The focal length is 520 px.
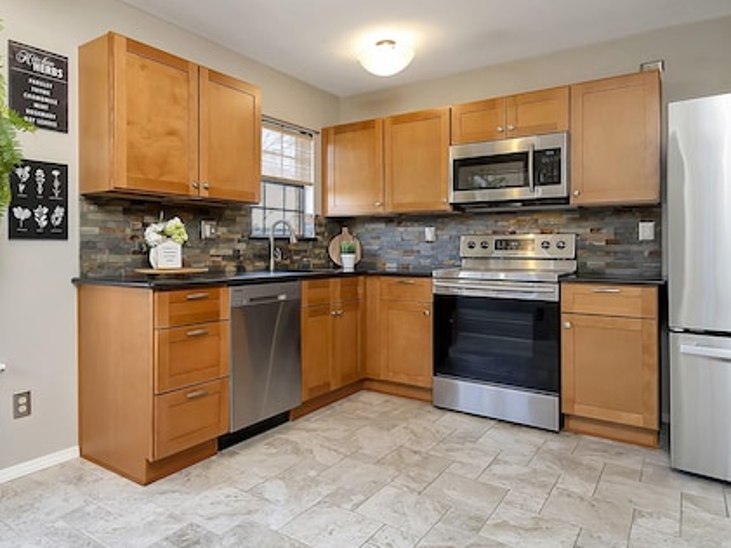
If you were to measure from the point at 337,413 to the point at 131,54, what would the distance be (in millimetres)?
2598

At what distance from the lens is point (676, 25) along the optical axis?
356cm

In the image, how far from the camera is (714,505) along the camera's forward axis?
102 inches

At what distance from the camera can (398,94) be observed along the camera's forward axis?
461cm

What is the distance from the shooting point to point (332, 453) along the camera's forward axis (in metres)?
2.93

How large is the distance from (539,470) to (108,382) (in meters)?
2.25

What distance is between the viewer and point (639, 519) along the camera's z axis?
2410 millimetres

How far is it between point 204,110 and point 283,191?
1.44m

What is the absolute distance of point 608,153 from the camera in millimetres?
3510

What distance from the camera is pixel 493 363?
3654 mm

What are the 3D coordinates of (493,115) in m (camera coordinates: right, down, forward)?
(0.90, -1.16, 3.85)

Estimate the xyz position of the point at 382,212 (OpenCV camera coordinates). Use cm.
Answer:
(12, -52, 432)

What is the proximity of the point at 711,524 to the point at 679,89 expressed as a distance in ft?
8.44

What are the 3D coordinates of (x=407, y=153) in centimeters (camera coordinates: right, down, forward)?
(31, -97, 418)

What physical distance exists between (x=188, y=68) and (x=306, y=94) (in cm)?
172

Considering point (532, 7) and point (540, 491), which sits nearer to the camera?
point (540, 491)

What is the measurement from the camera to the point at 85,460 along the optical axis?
8.70ft

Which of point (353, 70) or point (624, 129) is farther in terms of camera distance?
point (353, 70)

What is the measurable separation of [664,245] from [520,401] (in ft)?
4.47

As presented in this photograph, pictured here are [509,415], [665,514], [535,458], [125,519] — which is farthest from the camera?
[509,415]

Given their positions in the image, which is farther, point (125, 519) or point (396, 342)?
point (396, 342)

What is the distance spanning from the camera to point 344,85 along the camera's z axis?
14.9ft

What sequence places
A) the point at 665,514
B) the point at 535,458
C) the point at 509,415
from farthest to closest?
the point at 509,415 → the point at 535,458 → the point at 665,514
